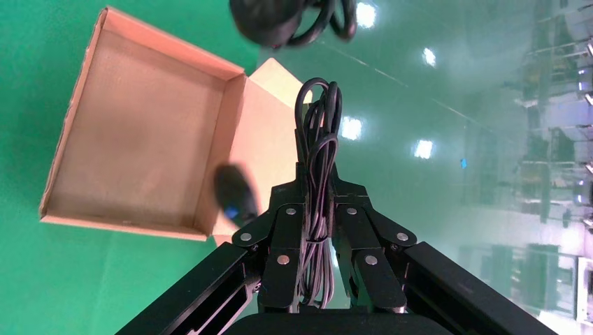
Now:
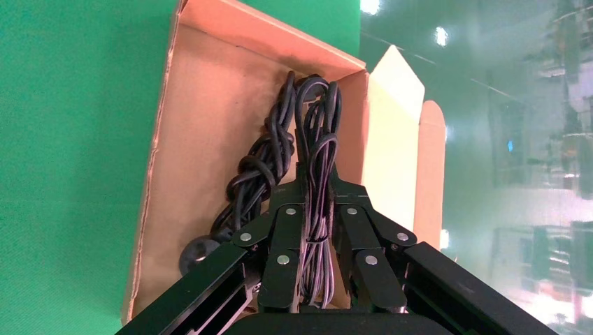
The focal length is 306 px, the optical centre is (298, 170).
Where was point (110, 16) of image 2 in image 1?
[55, 21]
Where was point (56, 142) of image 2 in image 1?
[9, 96]
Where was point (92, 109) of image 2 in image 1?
[36, 79]
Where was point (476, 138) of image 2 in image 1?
[370, 139]
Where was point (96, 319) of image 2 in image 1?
[24, 212]
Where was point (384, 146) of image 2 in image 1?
[271, 132]
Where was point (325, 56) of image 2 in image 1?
[212, 61]
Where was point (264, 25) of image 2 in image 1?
[162, 37]
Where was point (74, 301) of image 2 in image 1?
[10, 197]
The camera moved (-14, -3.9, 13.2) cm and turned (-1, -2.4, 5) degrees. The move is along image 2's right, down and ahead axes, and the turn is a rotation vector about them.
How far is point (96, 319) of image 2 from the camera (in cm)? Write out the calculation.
Same point in image 1: (24, 212)
Lens distortion: small
With the camera's turn undone = (24, 212) rotated by (1, 2.4, -5) degrees = (51, 227)
Disparity in y = 227 - 319 = -92 px
Pixels from centre = 227 - 170 = 57 px
Depth = (focal length · move down - pixels from centre · move ahead) / disparity = (306 · (-3.9) - 57 · 13.2) / (-92) = (-1193.4 - 752.4) / (-92) = -1945.8 / (-92) = 21.1 cm
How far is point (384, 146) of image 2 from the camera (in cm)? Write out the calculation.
Same point in image 1: (271, 132)
Lens distortion: small
With the camera's turn undone = (271, 132) rotated by (1, 2.4, -5) degrees = (280, 129)
Disparity in x = 280 - 384 = -104 px
Pixels from centre = 280 - 298 = -18 px
Depth = (focal length · move right - pixels from centre · move ahead) / disparity = (306 · (-14) - (-18) · 13.2) / (-104) = (-4284 - (-237.6)) / (-104) = -4046.4 / (-104) = 38.9 cm
